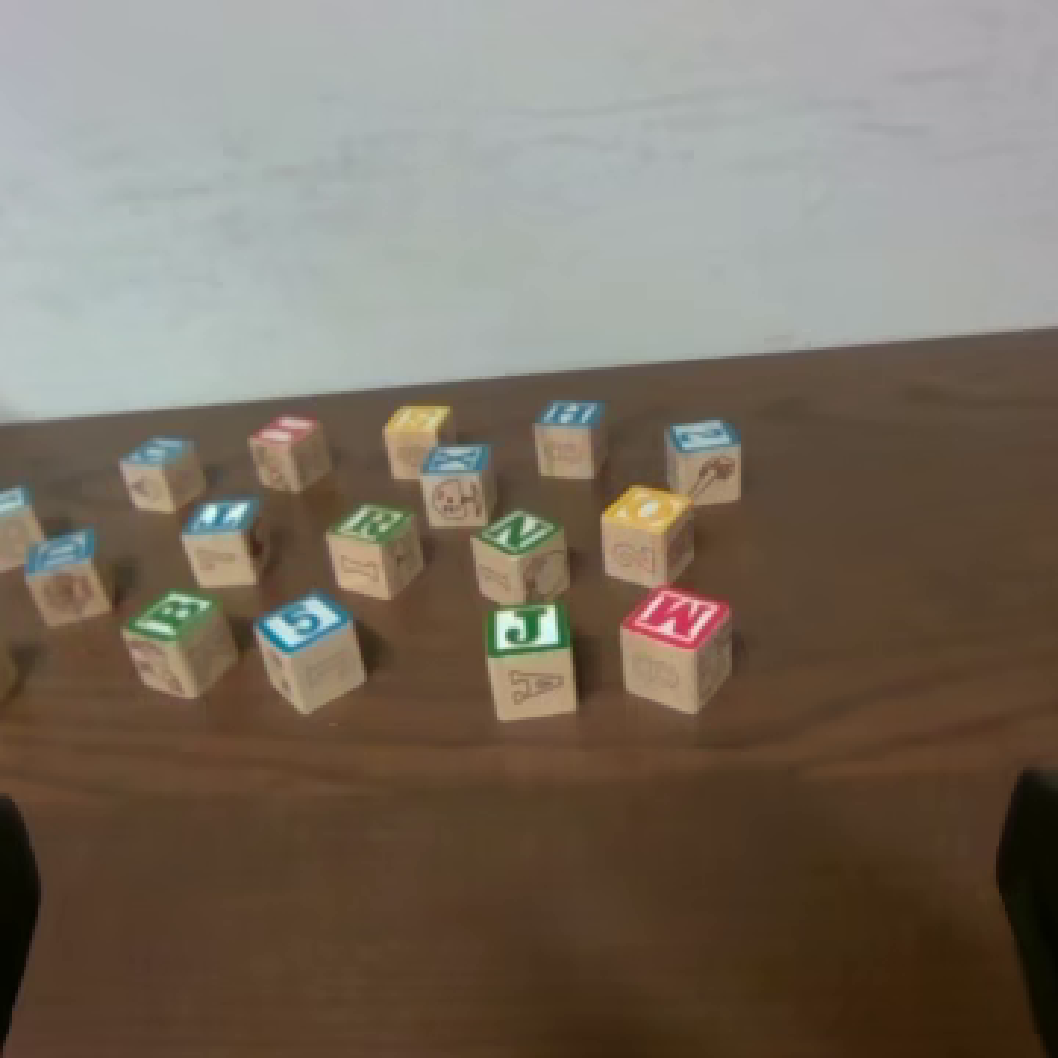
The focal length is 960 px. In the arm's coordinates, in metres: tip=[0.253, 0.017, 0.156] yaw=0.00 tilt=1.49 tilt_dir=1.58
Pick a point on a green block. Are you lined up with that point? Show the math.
Green block: pixel (527, 630)
Spot straight below the gripper: below the image
Gap right in the image ~ -0.008 m
Gap up in the image ~ 0.213 m
Image right, in the arm's axes = (cos(yaw), sin(yaw)) = (cos(0.00), sin(0.00)) = (1.000, 0.000)
Image up, in the arm's axes = (-sin(yaw), cos(yaw)) = (0.000, 1.000)
Move = gap right * image right + gap up * image up = -0.008 * (1.000, 0.000) + 0.213 * (0.000, 1.000) = (-0.008, 0.213) m
New position = tip + move = (0.253, 0.017) + (-0.008, 0.213) = (0.245, 0.230) m
Distance to move = sqrt((-0.008)**2 + 0.213**2) = 0.213 m
Lined up (within 0.02 m)? 0.213 >= 0.02, so no
